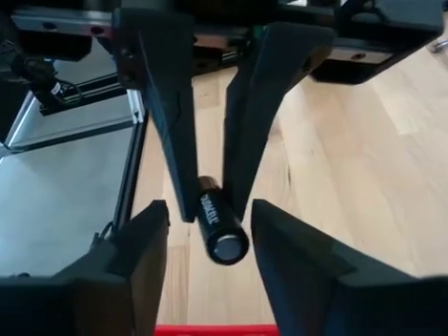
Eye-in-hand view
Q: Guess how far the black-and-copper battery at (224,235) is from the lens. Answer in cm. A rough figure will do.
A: Maybe 10 cm.
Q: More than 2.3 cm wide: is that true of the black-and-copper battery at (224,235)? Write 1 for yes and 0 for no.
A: 0
